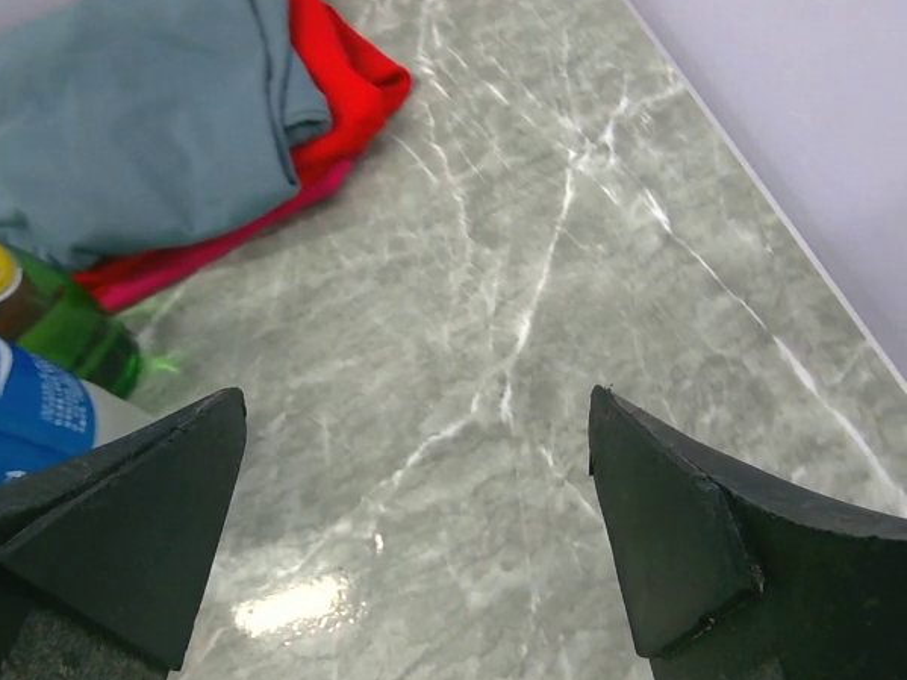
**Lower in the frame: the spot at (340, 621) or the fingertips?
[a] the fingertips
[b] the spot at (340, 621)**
b

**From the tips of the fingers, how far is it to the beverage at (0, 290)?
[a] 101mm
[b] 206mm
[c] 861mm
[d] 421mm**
b

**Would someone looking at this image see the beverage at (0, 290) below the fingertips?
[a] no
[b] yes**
a

